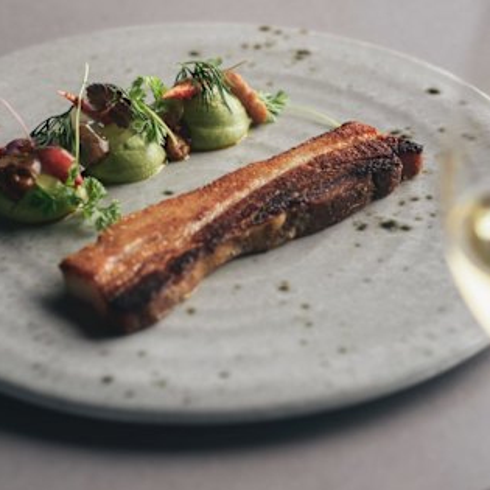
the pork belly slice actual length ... 14 cm
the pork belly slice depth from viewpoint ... 71 cm
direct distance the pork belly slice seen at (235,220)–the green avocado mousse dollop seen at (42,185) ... 8 cm
